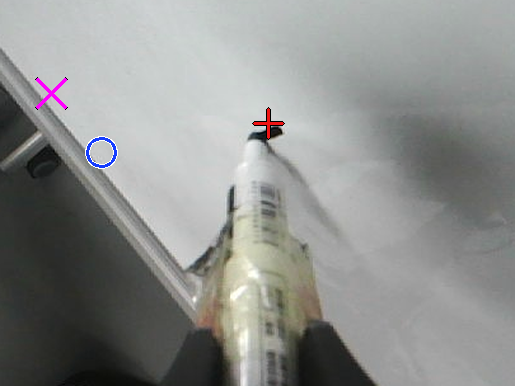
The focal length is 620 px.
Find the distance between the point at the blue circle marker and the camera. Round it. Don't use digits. twenty-eight centimetres
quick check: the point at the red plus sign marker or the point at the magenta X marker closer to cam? the point at the red plus sign marker
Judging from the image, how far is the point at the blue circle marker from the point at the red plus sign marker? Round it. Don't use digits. thirteen centimetres
